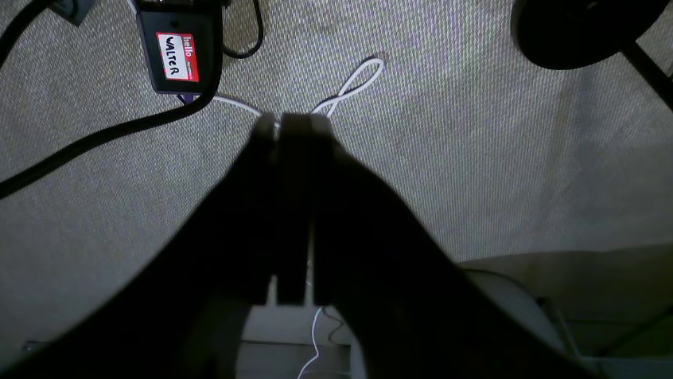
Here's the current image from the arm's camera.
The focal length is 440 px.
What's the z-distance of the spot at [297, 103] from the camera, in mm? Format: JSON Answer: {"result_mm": 767}
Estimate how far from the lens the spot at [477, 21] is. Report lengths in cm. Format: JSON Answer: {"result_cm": 69.0}
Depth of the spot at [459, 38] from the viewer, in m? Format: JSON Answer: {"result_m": 0.709}
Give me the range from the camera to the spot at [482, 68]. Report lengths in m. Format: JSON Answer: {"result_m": 0.752}
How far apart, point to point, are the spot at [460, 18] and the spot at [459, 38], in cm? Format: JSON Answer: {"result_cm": 3.3}
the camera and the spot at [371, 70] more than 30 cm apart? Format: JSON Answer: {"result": true}
